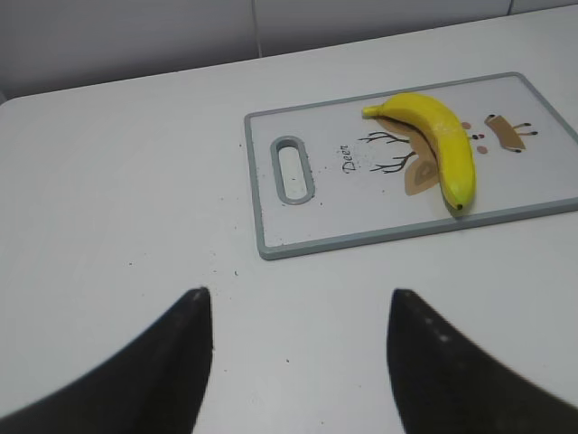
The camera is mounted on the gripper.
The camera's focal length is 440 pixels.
Q1. I'd like to know the distance between the surface at (91, 381) and the plastic banana seen at (441, 145). (Unit: millimeters) Format: JSON
A1. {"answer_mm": 426}

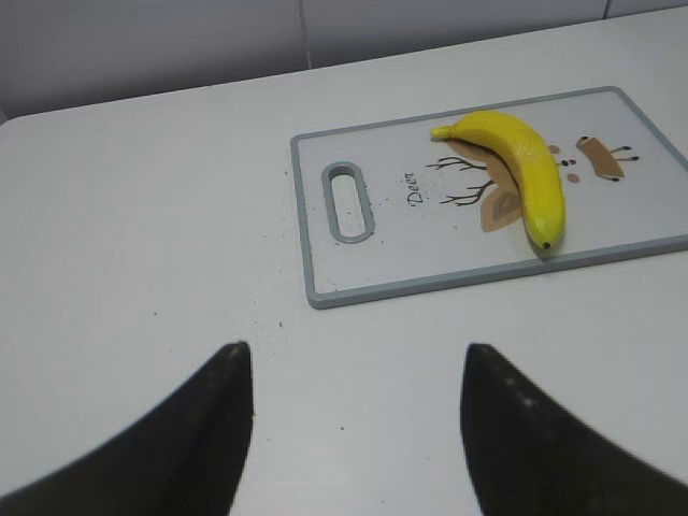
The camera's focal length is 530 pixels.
Q2. I'd like to know the distance between the board seen at (377, 258) and the surface at (329, 211). (Unit: millimeters) Format: JSON
A2. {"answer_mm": 73}

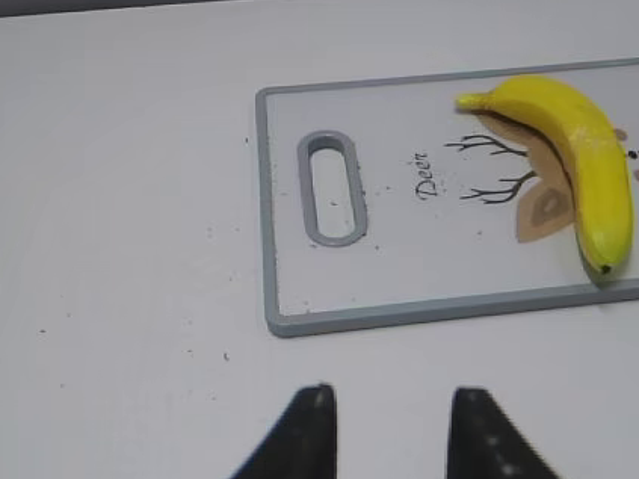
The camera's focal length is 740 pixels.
Q3. I'd like to know the distance between the surface at (482, 435) and the surface at (355, 206). (Unit: millimeters) Format: JSON
A3. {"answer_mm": 374}

